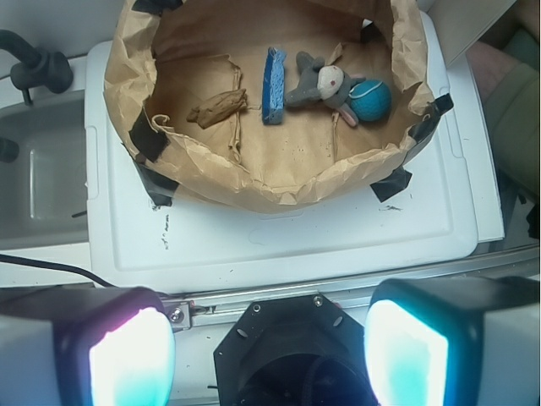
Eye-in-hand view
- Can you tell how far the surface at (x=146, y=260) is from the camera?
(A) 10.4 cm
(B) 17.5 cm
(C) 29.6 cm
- C
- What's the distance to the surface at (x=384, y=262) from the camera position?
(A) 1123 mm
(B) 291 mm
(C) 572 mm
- B
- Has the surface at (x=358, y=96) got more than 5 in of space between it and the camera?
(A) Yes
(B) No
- A
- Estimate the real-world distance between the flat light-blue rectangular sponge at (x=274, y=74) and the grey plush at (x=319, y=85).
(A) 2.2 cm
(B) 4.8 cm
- B
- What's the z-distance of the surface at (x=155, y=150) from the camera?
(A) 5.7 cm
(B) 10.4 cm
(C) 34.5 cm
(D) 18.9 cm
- D
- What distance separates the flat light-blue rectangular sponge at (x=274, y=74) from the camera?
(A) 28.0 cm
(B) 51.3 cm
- A
